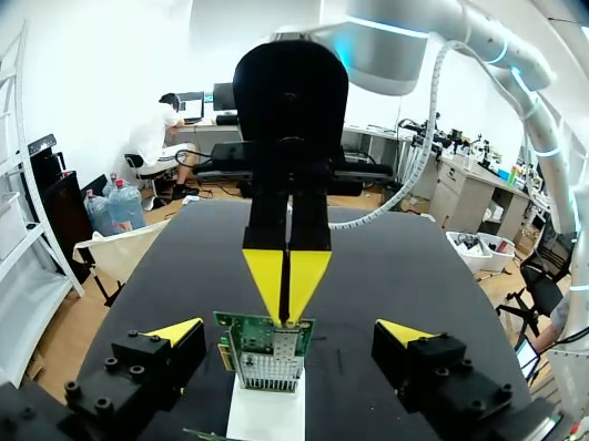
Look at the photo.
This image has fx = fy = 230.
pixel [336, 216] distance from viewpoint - 55.1 centimeters.
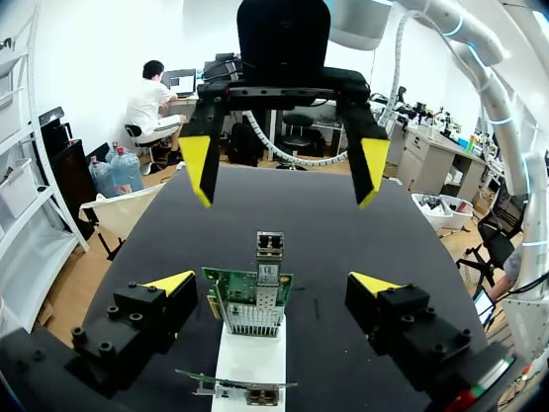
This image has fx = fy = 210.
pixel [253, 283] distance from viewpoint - 14.6 centimeters.
